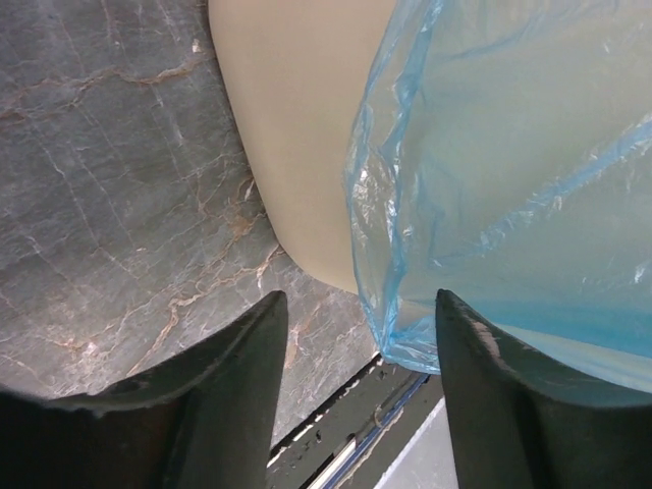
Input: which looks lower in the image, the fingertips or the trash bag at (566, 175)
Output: The fingertips
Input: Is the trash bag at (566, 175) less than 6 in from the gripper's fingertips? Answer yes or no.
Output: Yes
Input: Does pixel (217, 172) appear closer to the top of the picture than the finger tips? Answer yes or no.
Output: Yes
